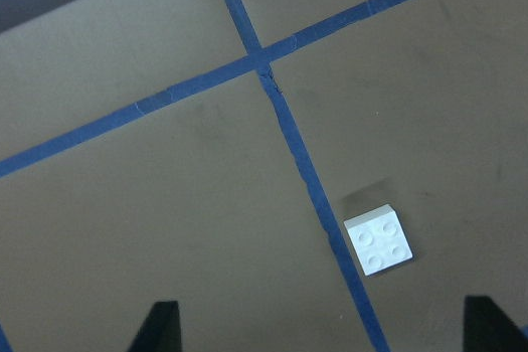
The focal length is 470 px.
### am i left of the block at [375, 231]
(yes/no)
yes

### Suppose you drive the end effector forward by 2 in. Would you still come up short of the block at [375, 231]? (yes/no)
yes

